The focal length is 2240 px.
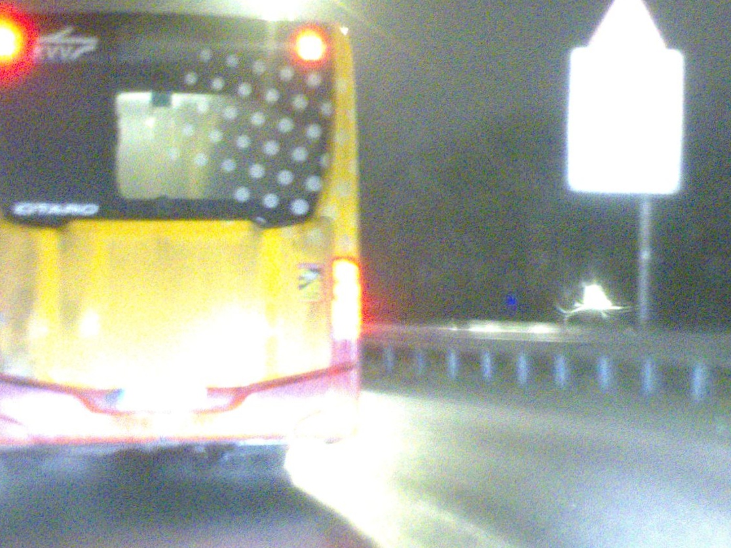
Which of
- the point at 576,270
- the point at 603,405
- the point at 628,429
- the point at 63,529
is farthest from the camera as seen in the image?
the point at 576,270

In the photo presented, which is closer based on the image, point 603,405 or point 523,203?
point 603,405

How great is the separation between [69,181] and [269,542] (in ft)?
8.17

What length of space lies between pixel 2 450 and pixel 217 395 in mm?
1301

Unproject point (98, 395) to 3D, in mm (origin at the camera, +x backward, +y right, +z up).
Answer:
(-13341, -1575, -718)

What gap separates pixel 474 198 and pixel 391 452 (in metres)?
12.2

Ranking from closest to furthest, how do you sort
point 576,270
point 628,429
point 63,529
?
point 63,529 < point 628,429 < point 576,270

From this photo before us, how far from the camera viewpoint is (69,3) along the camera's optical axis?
523 inches

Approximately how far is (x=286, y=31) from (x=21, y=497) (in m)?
3.16

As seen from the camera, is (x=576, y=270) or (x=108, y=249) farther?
(x=576, y=270)

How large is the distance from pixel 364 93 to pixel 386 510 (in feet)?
8.38

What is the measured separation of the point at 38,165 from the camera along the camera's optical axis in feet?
43.7

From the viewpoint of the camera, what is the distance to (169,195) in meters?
13.4

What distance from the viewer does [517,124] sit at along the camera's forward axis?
25.4m

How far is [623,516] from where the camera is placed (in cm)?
1431

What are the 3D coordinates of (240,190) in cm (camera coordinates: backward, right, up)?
(-1347, -75, 49)

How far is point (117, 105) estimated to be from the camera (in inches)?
526

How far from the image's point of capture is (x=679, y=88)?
83.6ft

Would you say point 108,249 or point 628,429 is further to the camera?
point 628,429

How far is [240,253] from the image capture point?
13.5m

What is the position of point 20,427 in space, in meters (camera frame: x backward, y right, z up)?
(-13.31, -2.03, -0.90)

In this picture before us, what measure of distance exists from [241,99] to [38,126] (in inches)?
47.3

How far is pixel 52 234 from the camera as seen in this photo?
43.7ft
